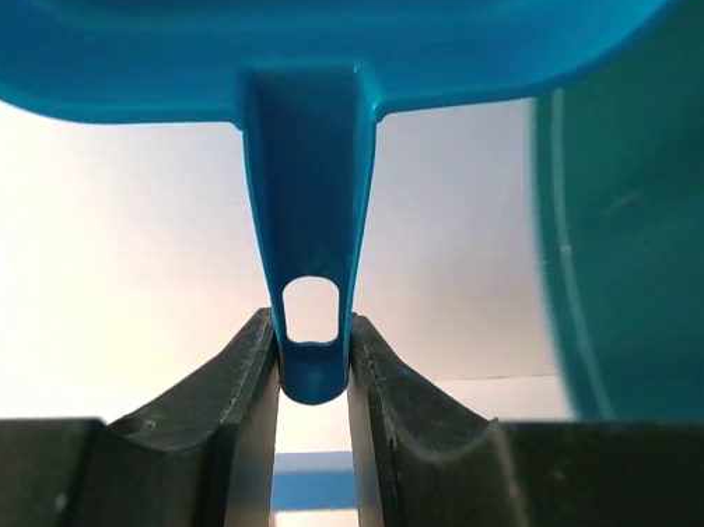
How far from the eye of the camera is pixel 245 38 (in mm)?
86

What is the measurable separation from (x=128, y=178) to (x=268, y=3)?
300 mm

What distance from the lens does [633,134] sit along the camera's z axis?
180mm

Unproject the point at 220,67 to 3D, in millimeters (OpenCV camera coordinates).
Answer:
(-20, -30, 82)

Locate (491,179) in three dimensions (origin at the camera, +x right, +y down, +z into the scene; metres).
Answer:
(0.099, -0.060, 0.395)

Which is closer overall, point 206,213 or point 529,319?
point 206,213

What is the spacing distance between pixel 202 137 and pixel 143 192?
2.57 inches

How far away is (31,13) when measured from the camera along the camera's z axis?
0.261 ft

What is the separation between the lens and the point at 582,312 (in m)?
0.18

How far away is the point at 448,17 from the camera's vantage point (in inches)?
3.74

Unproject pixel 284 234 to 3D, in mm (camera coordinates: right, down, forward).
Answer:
(-12, -5, 99)

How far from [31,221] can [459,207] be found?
1.024 ft

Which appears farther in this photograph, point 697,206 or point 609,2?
point 697,206

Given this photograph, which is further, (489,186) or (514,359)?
(514,359)

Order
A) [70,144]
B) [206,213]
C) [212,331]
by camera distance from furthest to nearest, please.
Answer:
1. [212,331]
2. [206,213]
3. [70,144]

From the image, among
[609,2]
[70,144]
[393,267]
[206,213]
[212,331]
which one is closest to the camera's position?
[609,2]

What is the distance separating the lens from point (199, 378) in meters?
0.09

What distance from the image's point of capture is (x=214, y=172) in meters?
0.35

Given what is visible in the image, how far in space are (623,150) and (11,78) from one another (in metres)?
0.17

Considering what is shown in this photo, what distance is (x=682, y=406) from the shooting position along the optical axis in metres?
0.16

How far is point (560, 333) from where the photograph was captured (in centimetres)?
18.4

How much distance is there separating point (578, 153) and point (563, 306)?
0.05m

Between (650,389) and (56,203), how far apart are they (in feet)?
1.19
